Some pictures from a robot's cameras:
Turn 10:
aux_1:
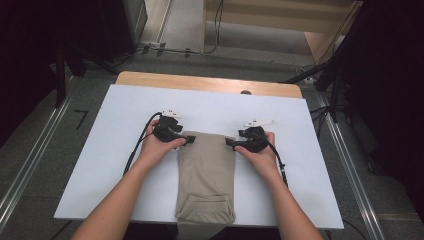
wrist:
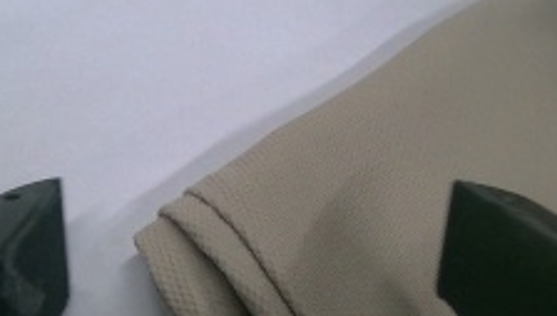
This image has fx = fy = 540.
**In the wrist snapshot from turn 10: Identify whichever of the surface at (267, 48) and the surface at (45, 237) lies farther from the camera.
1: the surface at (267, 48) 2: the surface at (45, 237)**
1

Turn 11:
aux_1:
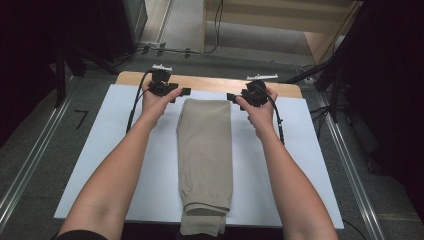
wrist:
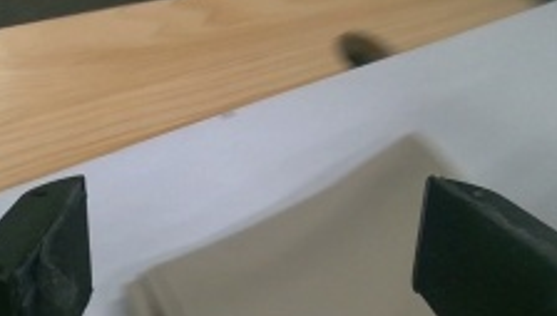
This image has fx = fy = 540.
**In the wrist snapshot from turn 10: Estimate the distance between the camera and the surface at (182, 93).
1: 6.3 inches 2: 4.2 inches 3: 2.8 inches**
1

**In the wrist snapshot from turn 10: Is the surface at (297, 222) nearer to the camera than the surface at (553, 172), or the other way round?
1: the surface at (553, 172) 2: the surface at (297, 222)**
2

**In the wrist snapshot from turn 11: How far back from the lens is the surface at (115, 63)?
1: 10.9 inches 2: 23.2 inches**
1

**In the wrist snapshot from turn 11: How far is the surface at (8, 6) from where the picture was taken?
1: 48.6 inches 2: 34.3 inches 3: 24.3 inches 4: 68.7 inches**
1

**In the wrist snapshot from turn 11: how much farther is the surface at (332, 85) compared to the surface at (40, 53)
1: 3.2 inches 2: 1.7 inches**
2

